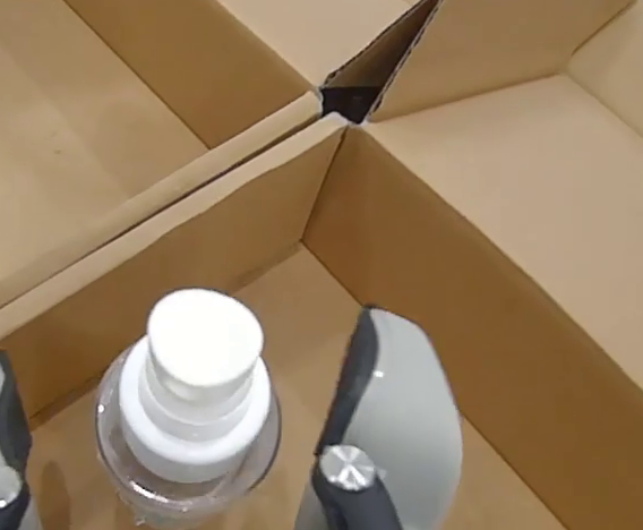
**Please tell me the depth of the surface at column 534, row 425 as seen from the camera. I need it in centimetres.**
It's 21 cm away.

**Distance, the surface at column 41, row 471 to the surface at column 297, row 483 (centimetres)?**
It comes to 10 cm.

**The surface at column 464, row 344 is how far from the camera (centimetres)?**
It's roughly 21 cm from the lens.

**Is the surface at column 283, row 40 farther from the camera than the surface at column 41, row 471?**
Yep.

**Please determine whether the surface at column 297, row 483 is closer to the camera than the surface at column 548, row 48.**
Yep.

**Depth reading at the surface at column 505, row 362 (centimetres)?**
The depth is 20 cm.

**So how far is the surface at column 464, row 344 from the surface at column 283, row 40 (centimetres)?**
approx 13 cm

